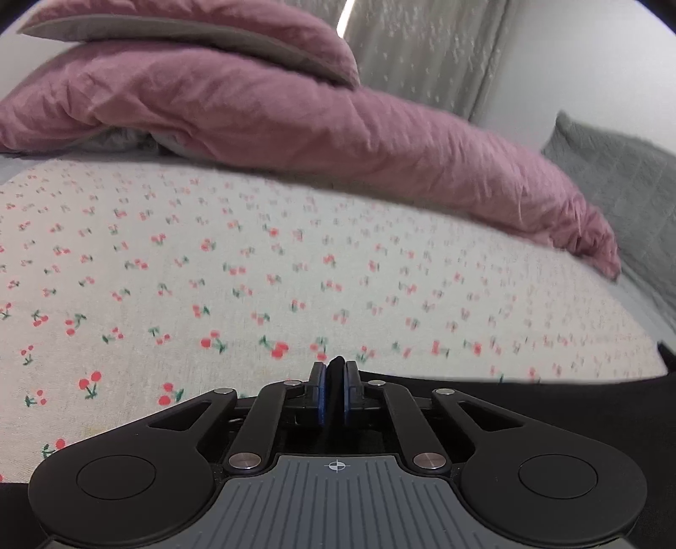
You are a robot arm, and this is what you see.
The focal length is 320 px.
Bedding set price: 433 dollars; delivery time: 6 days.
> What is the distance between the camera and the pink duvet at (x=295, y=113)?
That's 37.9 centimeters.
> Out of pixel (x=562, y=229) and pixel (x=382, y=332), which one is the farther away?
Pixel (x=562, y=229), I'd say.
> what is distance between pixel (x=145, y=93) and the pink duvet at (x=295, y=113)
Roughly 21.9 centimeters in a straight line.
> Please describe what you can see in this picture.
A black gripper pinches some dark cloth in front of a bed with a white cherry-print sheet, a rolled-up pink duvet and a pink pillow, with a grey curtain behind.
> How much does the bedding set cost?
The bedding set costs 433 dollars.
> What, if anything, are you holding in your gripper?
I'm holding a piece of black fabric between my fingers.
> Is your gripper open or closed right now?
My gripper is closed, with its fingertips pinched together.
> How far does the camera sit from pixel (x=433, y=132)?
The camera is 47.1 centimeters from pixel (x=433, y=132).
